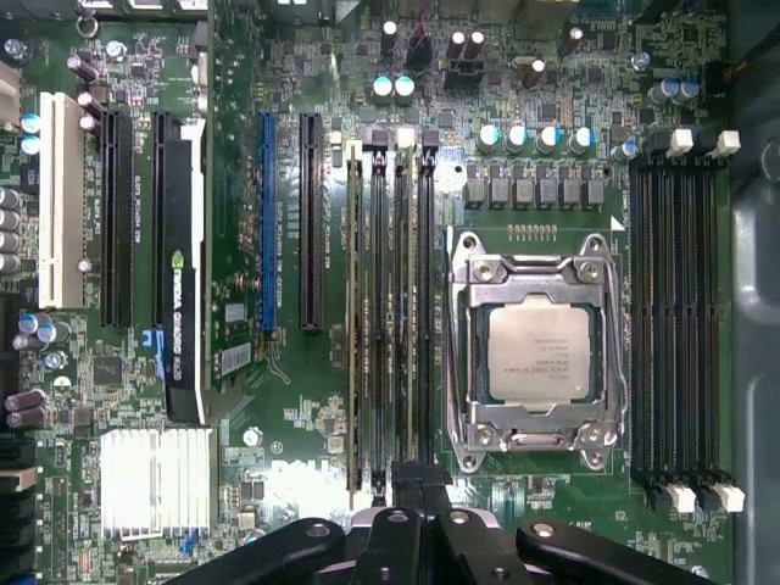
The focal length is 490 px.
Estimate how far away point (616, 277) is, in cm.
21.1
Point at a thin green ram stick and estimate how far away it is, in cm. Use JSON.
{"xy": [356, 328], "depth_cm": 20.0}
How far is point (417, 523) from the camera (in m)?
0.109
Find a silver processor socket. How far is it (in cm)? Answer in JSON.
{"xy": [531, 349], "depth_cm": 20.3}
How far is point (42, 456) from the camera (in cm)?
20.2
